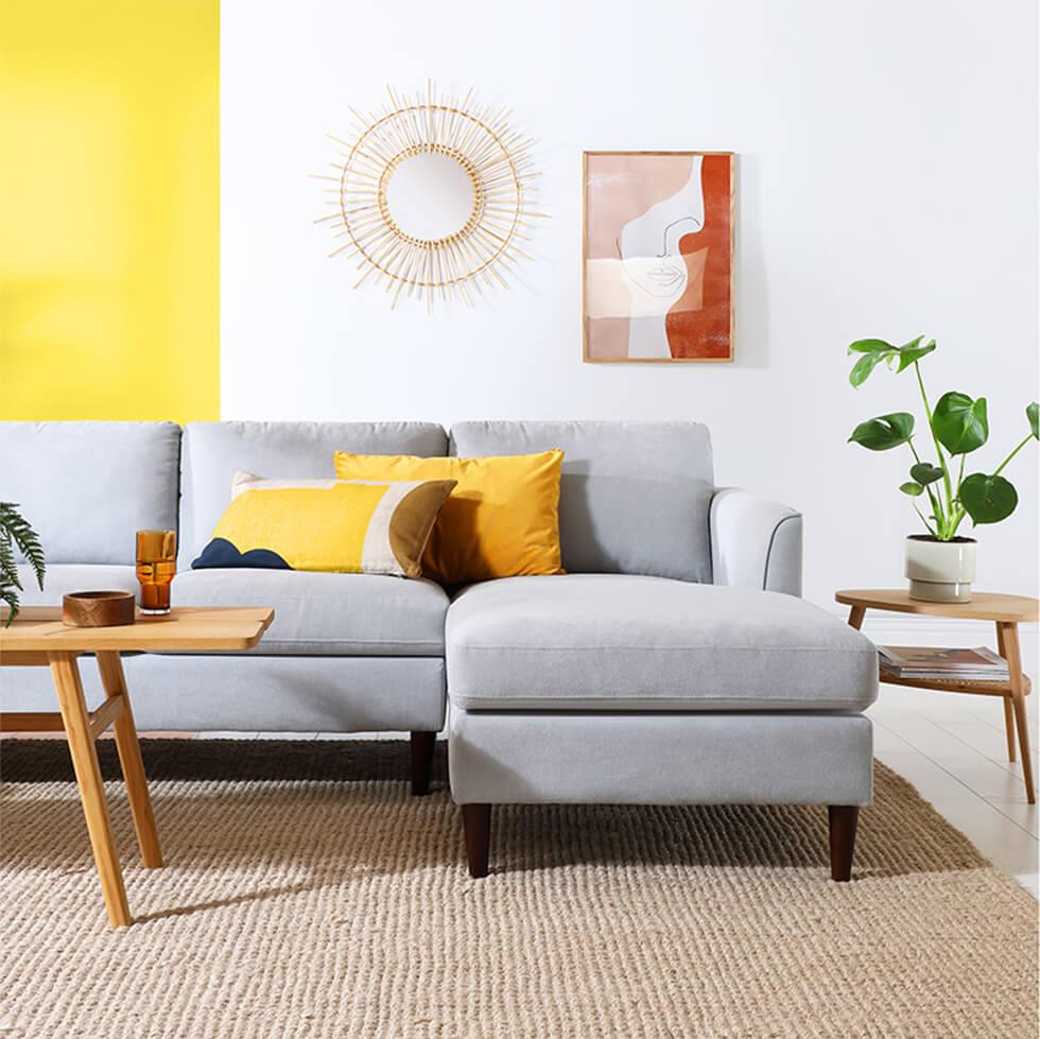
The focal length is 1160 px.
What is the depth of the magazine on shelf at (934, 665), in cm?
256.2
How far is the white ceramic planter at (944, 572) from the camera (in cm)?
268.8
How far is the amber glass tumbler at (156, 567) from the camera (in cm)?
189.4
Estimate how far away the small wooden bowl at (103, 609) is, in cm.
176.9
